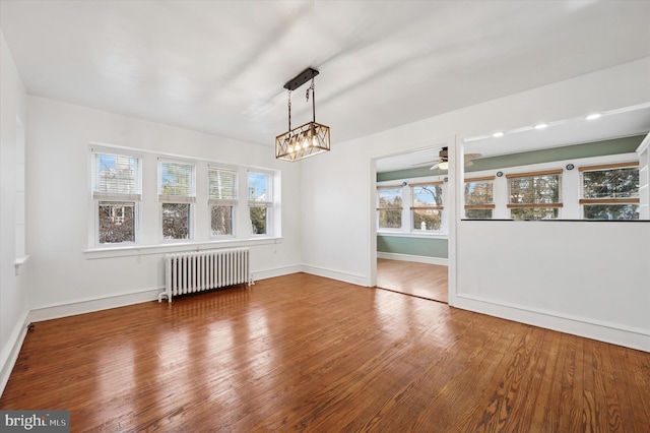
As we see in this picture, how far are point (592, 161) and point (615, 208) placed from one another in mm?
982

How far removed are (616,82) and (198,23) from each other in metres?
3.94

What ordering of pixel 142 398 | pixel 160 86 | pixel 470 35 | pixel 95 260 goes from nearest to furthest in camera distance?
pixel 142 398, pixel 470 35, pixel 160 86, pixel 95 260

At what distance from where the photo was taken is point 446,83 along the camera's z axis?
9.67 ft

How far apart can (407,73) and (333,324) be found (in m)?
2.90

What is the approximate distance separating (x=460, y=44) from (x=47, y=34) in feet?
11.2

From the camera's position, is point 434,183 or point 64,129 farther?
point 434,183

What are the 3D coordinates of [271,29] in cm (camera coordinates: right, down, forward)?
(-42, -148, 208)

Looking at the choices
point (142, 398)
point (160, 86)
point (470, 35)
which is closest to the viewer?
point (142, 398)

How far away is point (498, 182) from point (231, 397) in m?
6.81

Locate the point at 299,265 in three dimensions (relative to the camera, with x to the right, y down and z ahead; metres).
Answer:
(-0.61, 1.16, 6.15)

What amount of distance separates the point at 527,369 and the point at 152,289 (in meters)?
4.76

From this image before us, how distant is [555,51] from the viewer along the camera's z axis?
2367 millimetres

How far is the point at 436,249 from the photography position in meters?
7.15

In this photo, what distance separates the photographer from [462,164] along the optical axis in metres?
3.70

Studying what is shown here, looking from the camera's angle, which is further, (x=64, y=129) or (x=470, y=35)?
(x=64, y=129)

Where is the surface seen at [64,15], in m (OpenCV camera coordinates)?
(-1.91, -1.47, 1.92)

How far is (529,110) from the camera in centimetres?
310

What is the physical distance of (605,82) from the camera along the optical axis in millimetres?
2666

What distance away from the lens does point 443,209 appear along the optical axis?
721cm

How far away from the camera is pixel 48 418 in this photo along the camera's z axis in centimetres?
166

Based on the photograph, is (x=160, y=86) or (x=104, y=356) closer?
(x=104, y=356)

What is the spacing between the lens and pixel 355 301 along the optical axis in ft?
13.1
